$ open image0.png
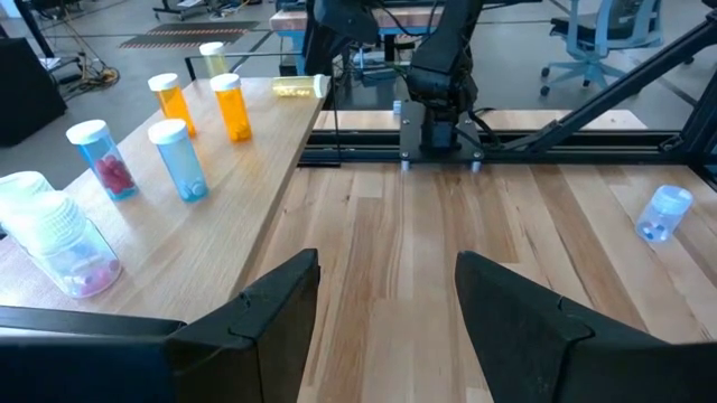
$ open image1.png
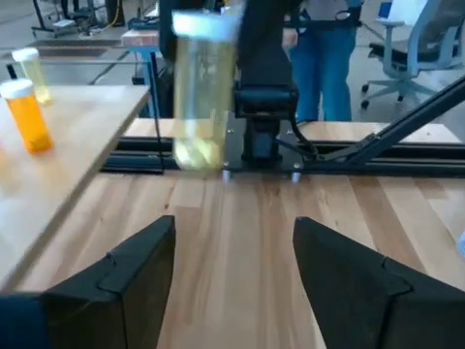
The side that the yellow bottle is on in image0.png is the left.
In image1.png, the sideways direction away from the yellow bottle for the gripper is right.
